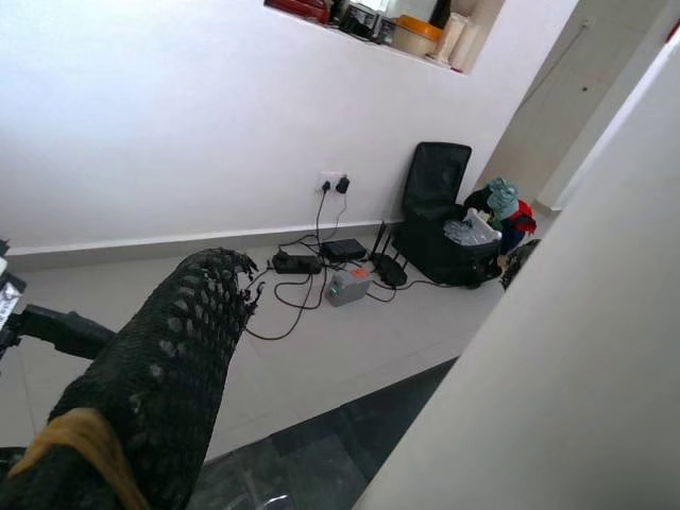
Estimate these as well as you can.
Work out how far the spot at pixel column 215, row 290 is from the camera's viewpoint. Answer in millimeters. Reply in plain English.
The spot at pixel column 215, row 290 appears at a camera distance of 84mm.
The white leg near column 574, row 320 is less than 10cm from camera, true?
Yes.
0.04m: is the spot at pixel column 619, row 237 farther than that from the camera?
Yes.
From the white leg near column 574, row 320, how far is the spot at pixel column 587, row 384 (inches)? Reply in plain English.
The distance of the white leg near column 574, row 320 from the spot at pixel column 587, row 384 is about 0.5in.
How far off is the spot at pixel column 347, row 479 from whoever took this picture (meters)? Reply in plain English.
Looking through the camera, the spot at pixel column 347, row 479 is about 0.277m away.
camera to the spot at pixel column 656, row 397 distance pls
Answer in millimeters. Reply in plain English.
From where the picture was taken, the spot at pixel column 656, row 397 is about 78mm away.
